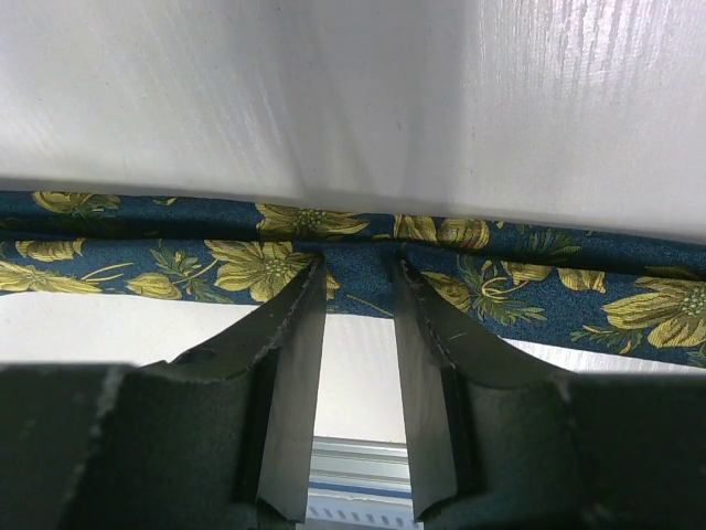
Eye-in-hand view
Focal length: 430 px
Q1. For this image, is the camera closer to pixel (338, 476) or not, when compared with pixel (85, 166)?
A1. no

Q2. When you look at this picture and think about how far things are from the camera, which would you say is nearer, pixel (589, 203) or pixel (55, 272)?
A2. pixel (589, 203)

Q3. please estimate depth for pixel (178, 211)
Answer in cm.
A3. 15.5

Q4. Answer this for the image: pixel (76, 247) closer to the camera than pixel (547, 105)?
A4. no

